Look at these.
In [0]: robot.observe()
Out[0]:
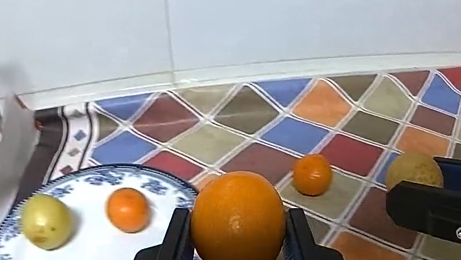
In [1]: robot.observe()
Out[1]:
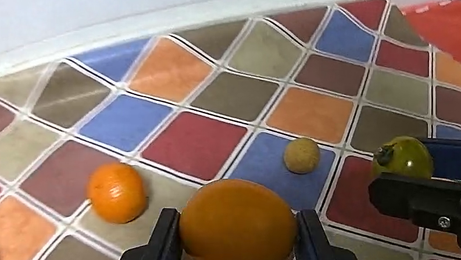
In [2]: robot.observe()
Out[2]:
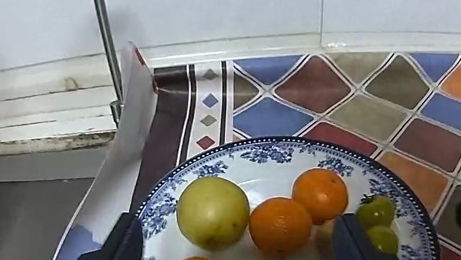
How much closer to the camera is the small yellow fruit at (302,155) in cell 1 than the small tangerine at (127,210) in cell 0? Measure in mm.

42 millimeters

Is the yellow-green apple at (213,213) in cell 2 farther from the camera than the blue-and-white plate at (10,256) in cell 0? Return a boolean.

false

